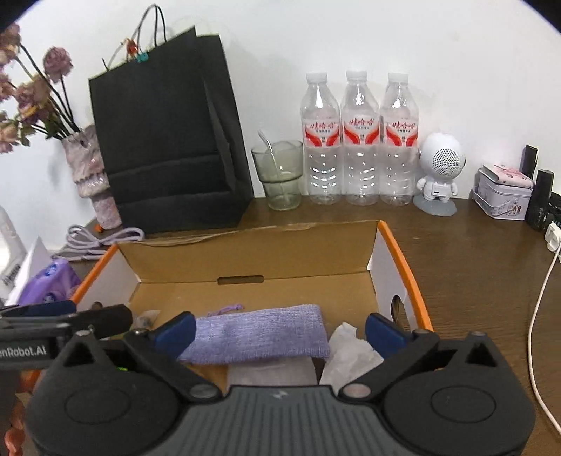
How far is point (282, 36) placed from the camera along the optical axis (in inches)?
12.58

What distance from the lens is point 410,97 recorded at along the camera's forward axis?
1.038 ft

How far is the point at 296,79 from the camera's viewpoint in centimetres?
36.6

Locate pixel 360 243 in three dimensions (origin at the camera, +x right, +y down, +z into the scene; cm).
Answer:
(8.5, -1.0, 27.3)

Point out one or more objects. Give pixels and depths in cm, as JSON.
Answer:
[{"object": "pouch", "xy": [259, 336], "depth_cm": 19.9}]

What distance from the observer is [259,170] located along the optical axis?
1.342ft

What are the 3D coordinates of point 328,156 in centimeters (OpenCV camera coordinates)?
(7.4, -15.3, 39.0)

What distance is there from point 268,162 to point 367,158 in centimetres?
15.8

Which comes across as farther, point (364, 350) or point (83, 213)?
point (83, 213)

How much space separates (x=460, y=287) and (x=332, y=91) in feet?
1.153

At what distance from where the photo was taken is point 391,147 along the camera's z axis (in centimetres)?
35.9

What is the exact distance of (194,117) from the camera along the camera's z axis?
0.327 m

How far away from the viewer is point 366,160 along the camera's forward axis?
38.2 cm

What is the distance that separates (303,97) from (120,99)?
0.315 m

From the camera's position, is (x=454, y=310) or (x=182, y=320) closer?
(x=182, y=320)

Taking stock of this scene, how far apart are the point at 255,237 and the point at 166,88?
0.895ft

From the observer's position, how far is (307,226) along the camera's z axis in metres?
0.266
